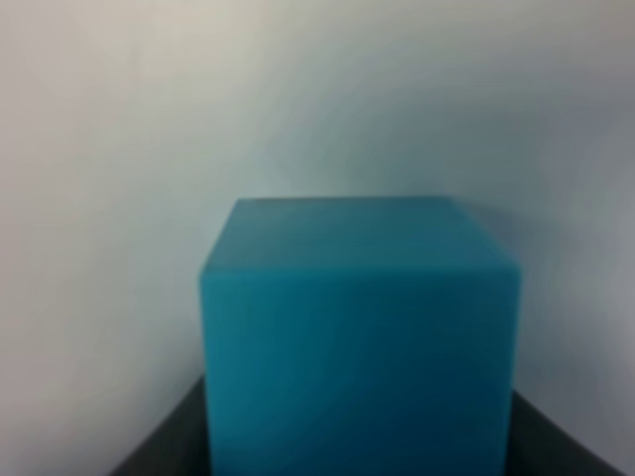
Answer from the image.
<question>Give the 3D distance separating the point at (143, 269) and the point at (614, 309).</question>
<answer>About 9.6 centimetres apart.</answer>
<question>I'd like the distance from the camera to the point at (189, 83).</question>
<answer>10.9 centimetres, roughly.</answer>
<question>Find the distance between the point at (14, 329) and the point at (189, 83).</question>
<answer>Just about 5.9 centimetres.</answer>
